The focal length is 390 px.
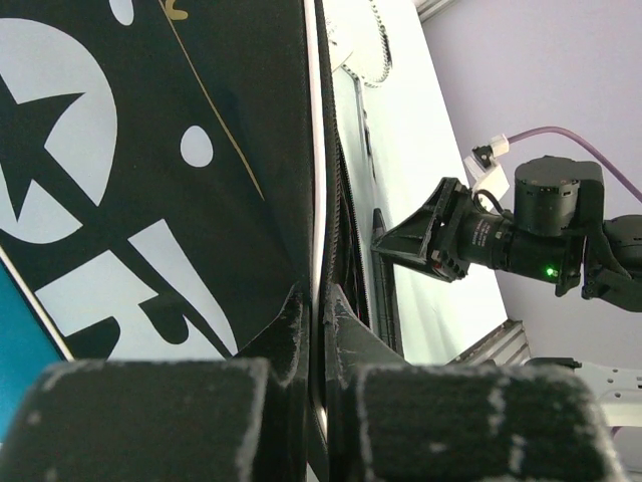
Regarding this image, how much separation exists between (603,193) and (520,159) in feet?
1.675

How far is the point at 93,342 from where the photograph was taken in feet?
0.719

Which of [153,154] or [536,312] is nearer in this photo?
[153,154]

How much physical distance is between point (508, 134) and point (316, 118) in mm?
792

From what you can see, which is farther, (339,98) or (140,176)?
(339,98)

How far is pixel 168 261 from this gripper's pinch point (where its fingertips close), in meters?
0.124

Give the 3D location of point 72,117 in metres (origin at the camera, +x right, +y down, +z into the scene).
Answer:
(-0.148, -0.071, 0.227)

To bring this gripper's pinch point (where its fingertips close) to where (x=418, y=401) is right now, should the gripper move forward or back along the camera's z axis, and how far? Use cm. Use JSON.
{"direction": "back", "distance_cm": 11.8}

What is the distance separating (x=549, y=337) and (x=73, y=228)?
0.845 m

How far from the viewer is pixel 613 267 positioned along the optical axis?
326mm

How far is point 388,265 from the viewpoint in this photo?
0.485m

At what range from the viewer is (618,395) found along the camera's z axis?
0.429m

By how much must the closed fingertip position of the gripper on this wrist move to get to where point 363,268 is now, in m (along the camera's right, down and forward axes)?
(0.050, 0.018, 0.318)

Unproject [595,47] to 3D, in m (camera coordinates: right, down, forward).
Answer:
(0.487, -0.340, 0.690)

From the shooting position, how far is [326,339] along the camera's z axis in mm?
90

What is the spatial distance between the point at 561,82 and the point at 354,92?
0.442m

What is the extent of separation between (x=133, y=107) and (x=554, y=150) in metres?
0.764

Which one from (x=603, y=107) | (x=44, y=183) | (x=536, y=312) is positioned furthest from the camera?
(x=536, y=312)

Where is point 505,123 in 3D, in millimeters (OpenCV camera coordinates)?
(374, -238, 796)

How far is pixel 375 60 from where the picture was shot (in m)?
0.635

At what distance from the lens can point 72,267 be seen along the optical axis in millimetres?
221

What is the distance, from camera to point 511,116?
78.8 centimetres

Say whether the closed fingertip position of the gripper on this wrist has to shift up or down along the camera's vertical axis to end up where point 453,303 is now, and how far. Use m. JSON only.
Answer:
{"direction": "down", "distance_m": 0.088}

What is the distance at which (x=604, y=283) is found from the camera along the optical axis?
332mm

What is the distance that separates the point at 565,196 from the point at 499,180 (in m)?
0.128

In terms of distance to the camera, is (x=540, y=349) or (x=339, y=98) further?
(x=540, y=349)

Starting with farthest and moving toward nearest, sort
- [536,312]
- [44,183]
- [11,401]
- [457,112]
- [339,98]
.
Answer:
[457,112] > [536,312] > [339,98] > [44,183] > [11,401]
